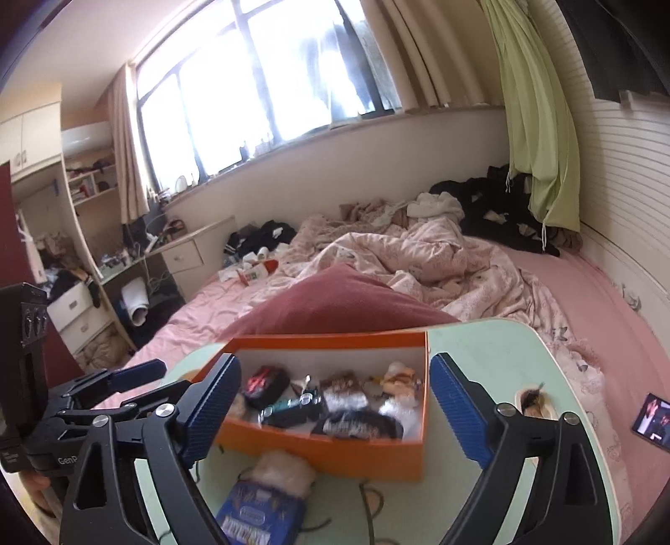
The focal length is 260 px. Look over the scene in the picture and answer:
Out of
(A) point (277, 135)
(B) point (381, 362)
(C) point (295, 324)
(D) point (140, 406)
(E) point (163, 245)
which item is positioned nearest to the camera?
(D) point (140, 406)

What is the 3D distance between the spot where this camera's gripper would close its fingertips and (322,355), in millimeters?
159

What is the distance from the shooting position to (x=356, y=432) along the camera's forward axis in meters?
0.145

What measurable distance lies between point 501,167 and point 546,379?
45.07 inches

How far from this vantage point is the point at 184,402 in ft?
0.237

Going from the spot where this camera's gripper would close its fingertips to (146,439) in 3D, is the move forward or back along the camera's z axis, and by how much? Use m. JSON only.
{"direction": "back", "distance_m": 0.079}

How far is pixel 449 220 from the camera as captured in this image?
736 millimetres

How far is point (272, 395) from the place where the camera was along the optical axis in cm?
27.4

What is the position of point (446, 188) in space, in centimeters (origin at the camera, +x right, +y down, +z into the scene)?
(52.7, -46.1, 108.9)

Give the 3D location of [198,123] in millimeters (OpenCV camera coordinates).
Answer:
(-1011, -1196, 1442)

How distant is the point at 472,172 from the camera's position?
3.531 ft

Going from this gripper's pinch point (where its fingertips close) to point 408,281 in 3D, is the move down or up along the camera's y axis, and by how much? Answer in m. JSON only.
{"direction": "up", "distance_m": 0.046}

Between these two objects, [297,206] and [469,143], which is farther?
[297,206]

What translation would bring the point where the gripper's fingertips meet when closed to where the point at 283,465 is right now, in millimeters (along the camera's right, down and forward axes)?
(-40, 97, 26)

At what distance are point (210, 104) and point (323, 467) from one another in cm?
206.7

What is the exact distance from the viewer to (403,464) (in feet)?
0.465

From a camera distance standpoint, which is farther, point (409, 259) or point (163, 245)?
point (163, 245)

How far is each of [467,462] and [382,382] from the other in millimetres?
116

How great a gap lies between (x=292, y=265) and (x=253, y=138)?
962 mm

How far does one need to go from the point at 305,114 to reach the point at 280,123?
168 mm

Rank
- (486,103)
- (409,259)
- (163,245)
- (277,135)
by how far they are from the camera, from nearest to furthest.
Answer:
(409,259) < (486,103) < (277,135) < (163,245)

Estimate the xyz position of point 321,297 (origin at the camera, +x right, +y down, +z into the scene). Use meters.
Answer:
(-0.023, 0.020, 0.438)

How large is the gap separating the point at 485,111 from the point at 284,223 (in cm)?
127.4

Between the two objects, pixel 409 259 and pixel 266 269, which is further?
pixel 266 269

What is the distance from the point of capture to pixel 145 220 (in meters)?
1.598

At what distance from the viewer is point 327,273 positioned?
20.43 inches

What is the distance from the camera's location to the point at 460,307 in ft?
1.713
